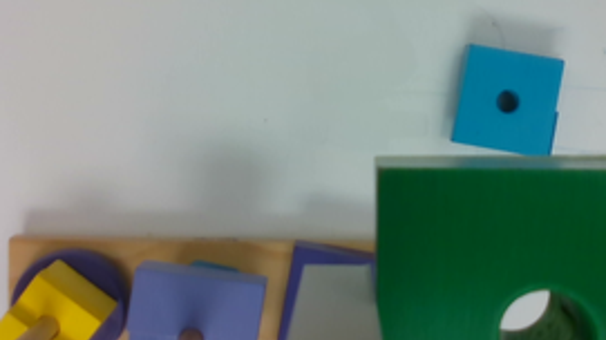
Measure how far the blue square block @ 510,88 and the purple square block @ 309,253 are from each other. Reply in plain English.
Close to 17.9cm.

For my lab report, what is the width of the blue square block @ 510,88? Reply in plain English.
My estimate is 6.5cm.

